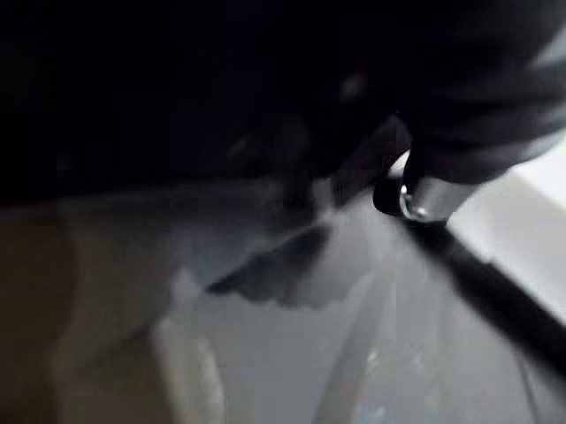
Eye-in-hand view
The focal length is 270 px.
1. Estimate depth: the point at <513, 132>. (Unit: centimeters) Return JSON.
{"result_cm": 6.1}
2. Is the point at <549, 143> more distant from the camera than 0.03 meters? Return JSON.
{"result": true}
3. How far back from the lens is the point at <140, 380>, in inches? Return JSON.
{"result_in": 2.2}
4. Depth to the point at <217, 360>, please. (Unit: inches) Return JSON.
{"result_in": 2.8}
